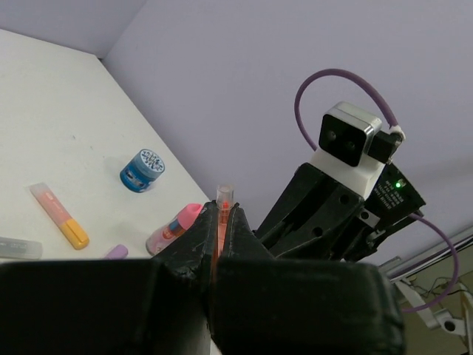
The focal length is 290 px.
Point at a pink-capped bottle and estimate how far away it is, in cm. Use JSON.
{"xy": [168, 233], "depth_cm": 50.8}
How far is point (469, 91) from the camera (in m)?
0.635
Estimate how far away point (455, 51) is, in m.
0.630
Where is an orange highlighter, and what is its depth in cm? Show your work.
Pixel: (69, 227)
Edges: (35, 184), (85, 246)
Size in the image = √((85 − 35)² + (246 − 184)²) = 80 px
Physical size ≈ 12.4 cm
Depth = focal length × physical size ÷ size in the image = 290 × 12.4 ÷ 80 = 45.0 cm
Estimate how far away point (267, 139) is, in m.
0.797
